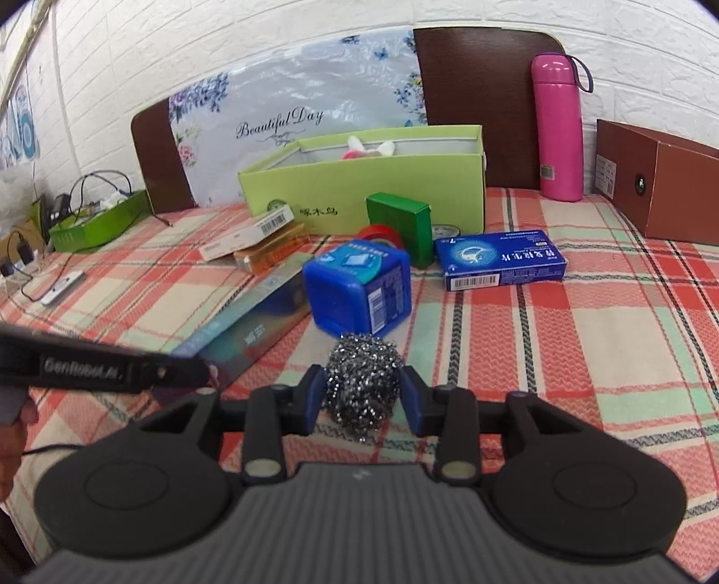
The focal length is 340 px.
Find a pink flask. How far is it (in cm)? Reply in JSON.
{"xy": [555, 76], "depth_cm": 29.5}
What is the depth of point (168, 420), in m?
0.07
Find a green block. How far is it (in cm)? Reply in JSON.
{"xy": [408, 215], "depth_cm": 27.7}
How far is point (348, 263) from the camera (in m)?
0.22
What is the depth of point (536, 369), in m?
0.19
